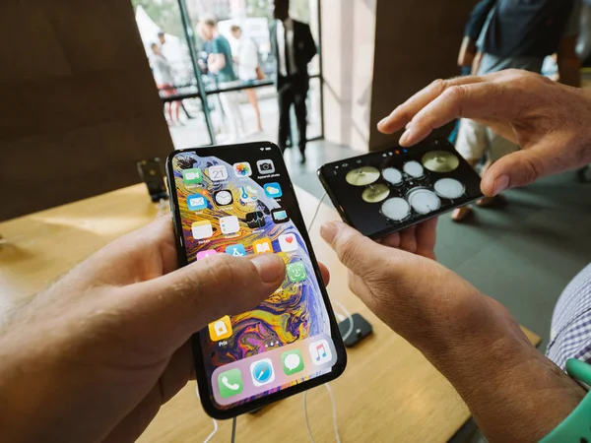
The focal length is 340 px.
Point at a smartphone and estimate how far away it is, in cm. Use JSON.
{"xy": [245, 228], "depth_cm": 21.2}
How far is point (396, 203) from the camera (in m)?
0.256
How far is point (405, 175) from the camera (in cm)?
26.7
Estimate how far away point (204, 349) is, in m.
0.173
